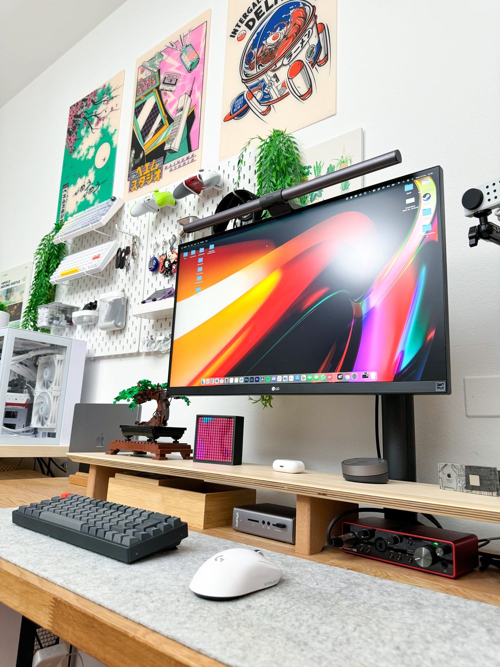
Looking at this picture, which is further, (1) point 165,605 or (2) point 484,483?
(2) point 484,483

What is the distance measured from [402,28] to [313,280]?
0.81 meters

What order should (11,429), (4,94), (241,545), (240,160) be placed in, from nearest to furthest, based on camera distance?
(241,545), (240,160), (11,429), (4,94)

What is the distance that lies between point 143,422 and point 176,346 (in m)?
0.24

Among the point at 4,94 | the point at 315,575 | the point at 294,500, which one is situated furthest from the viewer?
the point at 4,94

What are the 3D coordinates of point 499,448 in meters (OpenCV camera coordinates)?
(0.51, 0.23, 0.96)

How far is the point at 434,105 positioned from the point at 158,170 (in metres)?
1.20

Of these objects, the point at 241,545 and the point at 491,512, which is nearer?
the point at 491,512

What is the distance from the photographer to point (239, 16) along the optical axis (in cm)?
178

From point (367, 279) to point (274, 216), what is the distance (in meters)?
0.34

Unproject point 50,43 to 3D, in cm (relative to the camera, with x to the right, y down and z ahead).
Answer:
(-119, -173, 279)

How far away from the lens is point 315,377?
3.26ft

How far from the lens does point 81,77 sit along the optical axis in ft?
8.75

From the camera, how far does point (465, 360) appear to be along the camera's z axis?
103cm

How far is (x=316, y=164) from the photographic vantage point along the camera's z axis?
4.60 ft

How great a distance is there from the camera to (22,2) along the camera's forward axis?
8.21 feet

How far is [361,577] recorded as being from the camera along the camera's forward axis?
2.11ft

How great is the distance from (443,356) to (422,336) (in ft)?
0.18

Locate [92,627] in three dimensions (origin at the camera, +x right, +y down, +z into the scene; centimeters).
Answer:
(-16, 31, 49)

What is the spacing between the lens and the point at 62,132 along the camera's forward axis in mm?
2742

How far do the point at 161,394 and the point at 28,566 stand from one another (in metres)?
0.70

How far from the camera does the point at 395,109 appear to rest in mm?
1261

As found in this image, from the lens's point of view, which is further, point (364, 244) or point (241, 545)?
point (364, 244)
